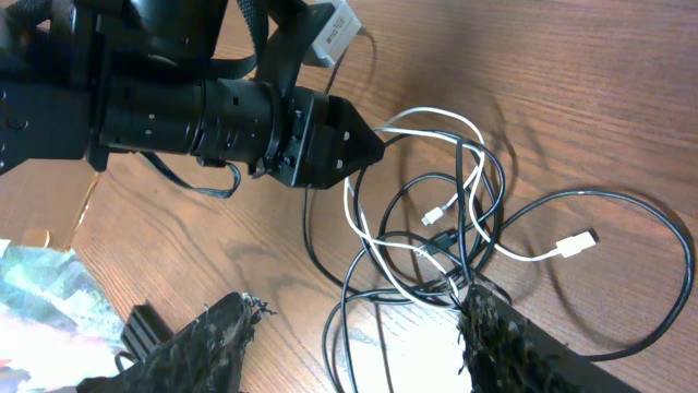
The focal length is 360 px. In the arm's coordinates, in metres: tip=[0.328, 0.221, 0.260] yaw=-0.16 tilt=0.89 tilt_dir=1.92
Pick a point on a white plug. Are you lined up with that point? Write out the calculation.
White plug: pixel (573, 245)
Spot straight below the gripper: (502, 314)
Offset right in the image ~ 0.063 m
Offset up in the image ~ 0.055 m
Image right, in the arm's axes = (cos(yaw), sin(yaw)) = (cos(-0.16), sin(-0.16)) = (0.987, -0.159)
Image up, in the arm's axes = (-sin(yaw), cos(yaw)) = (0.159, 0.987)
Move = offset right * image right + offset up * image up = 0.063 * (0.987, -0.159) + 0.055 * (0.159, 0.987) = (0.071, 0.044) m
Goal = tip + move = (0.328, 0.221) + (0.071, 0.044) = (0.399, 0.265) m
Distance to move = sqrt(0.071**2 + 0.044**2) = 0.084 m
Lined up (within 0.02 m)? 0.084 >= 0.02, so no
